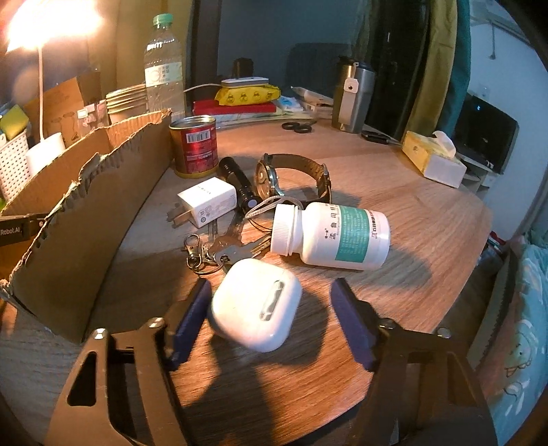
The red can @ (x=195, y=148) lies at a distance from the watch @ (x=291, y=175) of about 11.5 cm.
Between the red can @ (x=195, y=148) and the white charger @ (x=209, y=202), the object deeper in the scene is the red can.
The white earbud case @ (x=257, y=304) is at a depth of 10.0 cm.
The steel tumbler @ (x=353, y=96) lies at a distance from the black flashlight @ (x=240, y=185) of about 32.8 cm.
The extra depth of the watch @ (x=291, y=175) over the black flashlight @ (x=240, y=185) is 5.7 cm.
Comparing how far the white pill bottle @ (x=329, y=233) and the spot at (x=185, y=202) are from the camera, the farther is the spot at (x=185, y=202).
